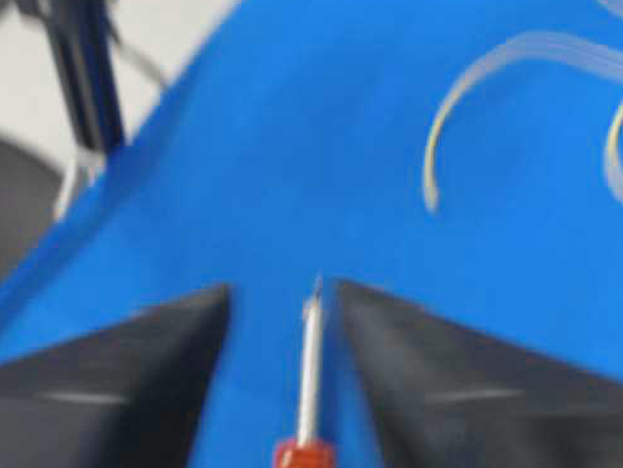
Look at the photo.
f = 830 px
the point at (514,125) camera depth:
0.46 meters.
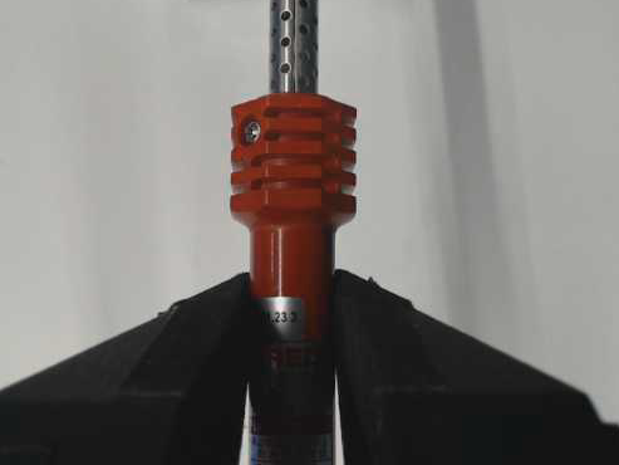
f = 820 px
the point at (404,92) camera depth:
0.26 meters.
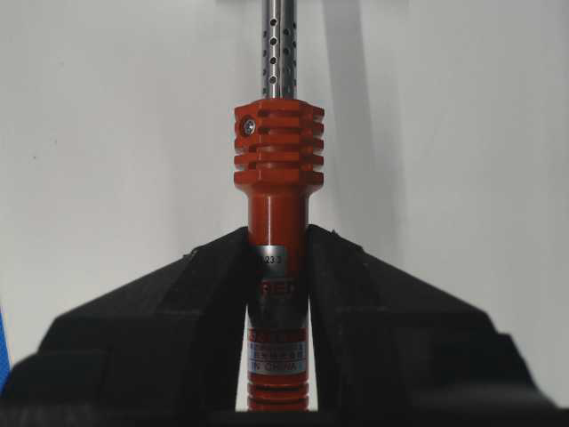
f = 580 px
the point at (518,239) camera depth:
0.22 meters.
